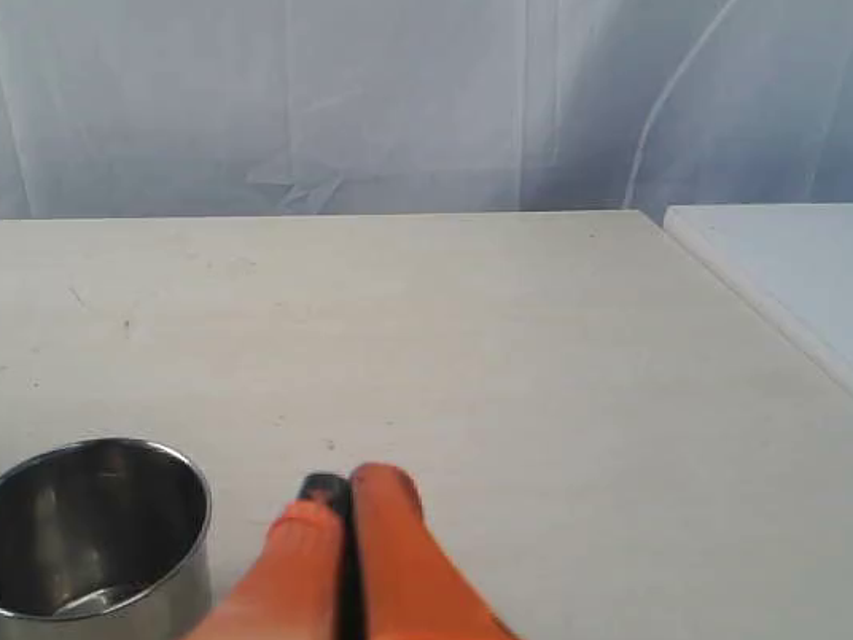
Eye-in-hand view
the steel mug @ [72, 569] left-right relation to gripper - left
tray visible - no
